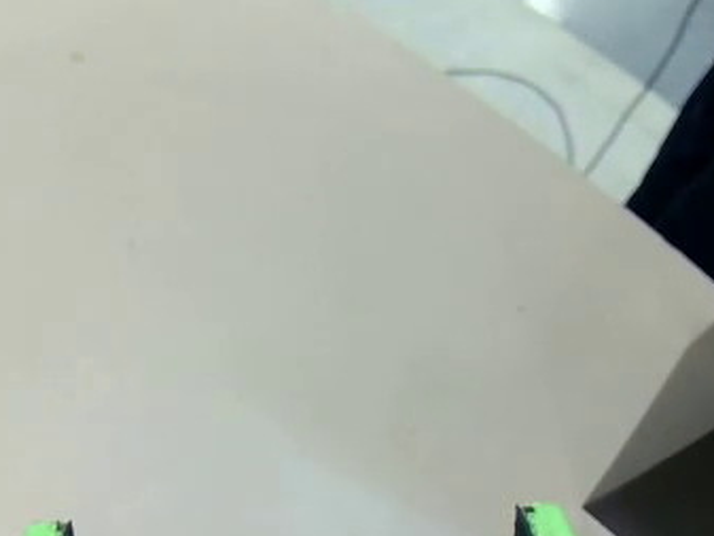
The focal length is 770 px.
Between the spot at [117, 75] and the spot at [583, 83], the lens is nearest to the spot at [117, 75].
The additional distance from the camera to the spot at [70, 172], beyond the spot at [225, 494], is 0.071 meters.
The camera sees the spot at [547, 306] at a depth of 0.381 meters.
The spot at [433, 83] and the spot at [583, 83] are 1.276 meters apart.
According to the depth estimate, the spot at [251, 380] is 0.348 meters from the camera.
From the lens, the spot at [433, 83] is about 0.442 meters away.
